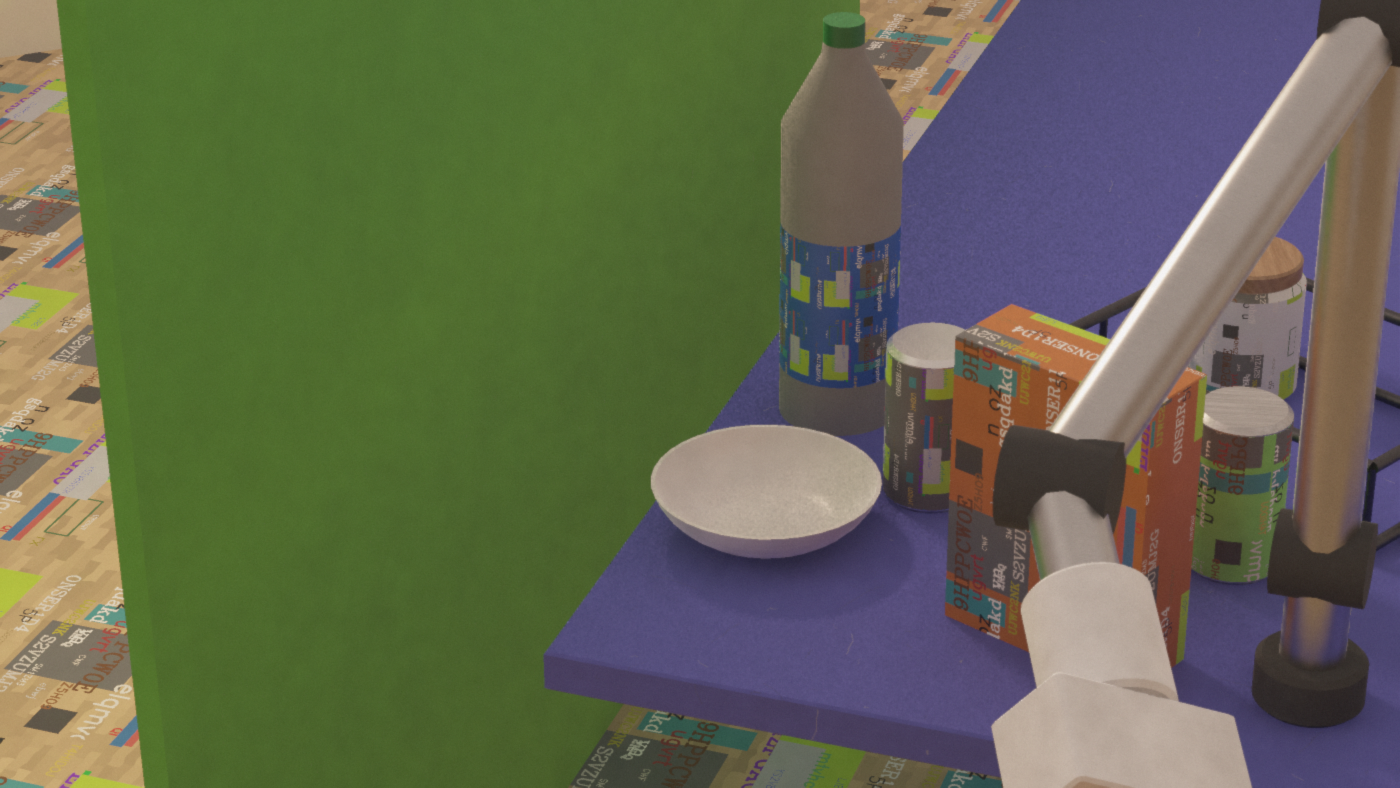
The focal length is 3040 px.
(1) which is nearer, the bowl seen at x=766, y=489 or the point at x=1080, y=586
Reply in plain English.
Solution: That's the point at x=1080, y=586.
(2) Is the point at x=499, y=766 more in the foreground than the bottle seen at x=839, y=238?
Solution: No
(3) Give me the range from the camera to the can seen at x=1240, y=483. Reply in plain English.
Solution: About 202 cm.
